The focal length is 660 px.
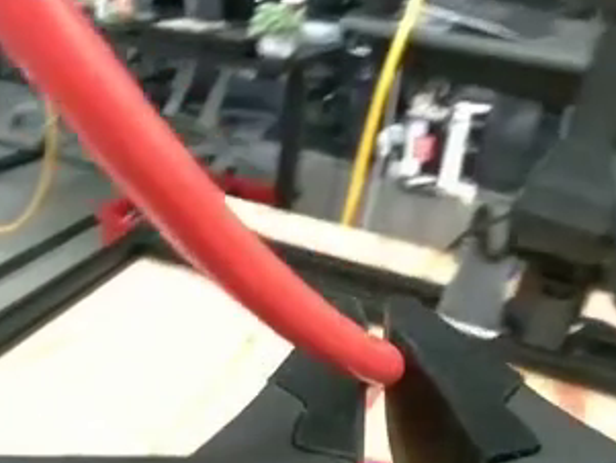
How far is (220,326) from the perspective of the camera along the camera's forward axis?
0.545m

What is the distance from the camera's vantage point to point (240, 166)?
9.835ft

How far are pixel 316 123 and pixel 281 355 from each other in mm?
3042

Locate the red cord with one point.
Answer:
[357,353]

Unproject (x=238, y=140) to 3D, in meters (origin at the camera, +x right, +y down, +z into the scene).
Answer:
(-0.331, -0.432, 3.121)

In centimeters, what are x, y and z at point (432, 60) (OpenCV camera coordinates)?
(17.5, -24.1, 93.0)

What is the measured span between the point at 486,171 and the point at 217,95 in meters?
1.507

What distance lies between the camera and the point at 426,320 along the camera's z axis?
94 mm

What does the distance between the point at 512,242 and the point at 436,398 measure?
46.2 centimetres

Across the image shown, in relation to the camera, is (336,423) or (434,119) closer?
(336,423)

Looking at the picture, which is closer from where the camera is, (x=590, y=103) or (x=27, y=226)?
(x=590, y=103)

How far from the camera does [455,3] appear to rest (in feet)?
3.192

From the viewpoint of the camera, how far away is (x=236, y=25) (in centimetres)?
209.5

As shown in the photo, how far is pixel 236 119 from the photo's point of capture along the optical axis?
122.45 inches

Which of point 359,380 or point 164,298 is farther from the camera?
point 164,298

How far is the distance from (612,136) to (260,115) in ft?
8.832

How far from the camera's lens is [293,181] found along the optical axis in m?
2.435

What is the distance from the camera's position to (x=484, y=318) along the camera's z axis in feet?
1.849
